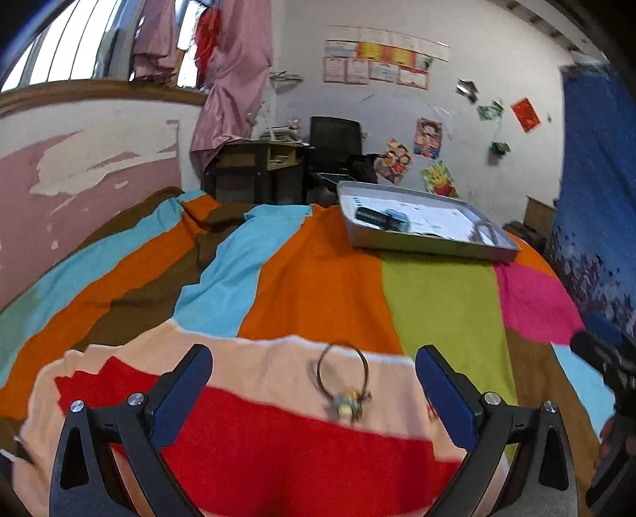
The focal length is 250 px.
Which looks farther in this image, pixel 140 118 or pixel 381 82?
pixel 381 82

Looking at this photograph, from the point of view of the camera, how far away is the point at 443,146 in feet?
5.732

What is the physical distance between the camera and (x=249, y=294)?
345mm

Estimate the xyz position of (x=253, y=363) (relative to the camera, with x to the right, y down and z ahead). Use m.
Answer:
(-0.062, 0.089, 0.235)

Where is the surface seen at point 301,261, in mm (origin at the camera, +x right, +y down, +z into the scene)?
(-19, -22, 351)

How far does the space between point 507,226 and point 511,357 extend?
4.717ft

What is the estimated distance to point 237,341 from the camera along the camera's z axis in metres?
0.267

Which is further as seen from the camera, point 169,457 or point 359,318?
point 359,318

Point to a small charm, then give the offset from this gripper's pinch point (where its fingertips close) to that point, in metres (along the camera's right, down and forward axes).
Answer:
[345, 380], offset (0.030, 0.064, 0.088)

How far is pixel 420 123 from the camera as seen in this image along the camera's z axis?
1702 mm

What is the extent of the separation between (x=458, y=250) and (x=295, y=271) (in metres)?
0.258

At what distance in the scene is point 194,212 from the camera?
0.748 metres

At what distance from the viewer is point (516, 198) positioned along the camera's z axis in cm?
174.8

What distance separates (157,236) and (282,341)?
624 mm

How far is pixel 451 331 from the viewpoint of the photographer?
284 millimetres

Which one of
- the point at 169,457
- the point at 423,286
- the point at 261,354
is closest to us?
the point at 169,457

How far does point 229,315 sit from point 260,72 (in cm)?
176.3

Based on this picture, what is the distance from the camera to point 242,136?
1.375m
